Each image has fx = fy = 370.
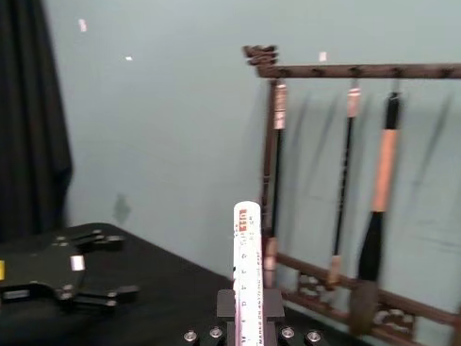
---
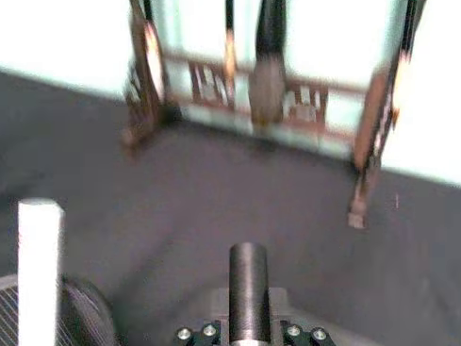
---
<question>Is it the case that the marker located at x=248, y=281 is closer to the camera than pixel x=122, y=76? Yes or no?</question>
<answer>Yes</answer>
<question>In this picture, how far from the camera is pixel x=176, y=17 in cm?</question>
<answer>41.8 cm</answer>
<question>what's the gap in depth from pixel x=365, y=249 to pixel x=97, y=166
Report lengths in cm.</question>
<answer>10.2 cm</answer>
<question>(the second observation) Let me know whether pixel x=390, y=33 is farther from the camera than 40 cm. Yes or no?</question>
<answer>No</answer>
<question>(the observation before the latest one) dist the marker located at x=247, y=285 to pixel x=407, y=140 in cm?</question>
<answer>32.4 cm</answer>
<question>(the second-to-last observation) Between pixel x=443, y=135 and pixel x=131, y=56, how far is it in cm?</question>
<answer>58.6 cm</answer>
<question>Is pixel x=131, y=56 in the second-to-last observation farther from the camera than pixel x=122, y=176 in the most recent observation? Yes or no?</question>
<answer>Yes</answer>
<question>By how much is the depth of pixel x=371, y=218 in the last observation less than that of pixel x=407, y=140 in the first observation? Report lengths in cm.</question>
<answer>7.7 cm</answer>
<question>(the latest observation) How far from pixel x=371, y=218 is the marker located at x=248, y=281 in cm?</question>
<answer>21.2 cm</answer>
